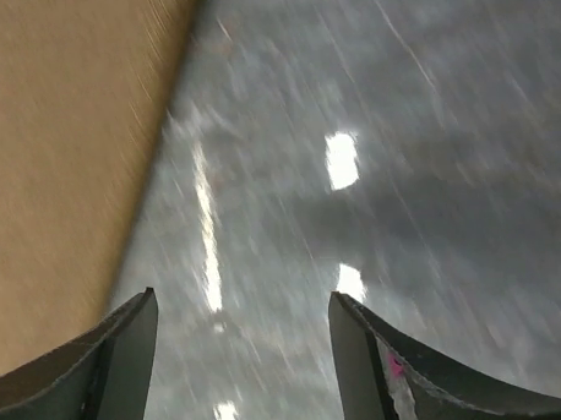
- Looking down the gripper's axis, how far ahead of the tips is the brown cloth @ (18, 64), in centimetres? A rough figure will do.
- 12 cm forward.
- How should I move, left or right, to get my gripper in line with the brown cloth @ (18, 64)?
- Looks like left.
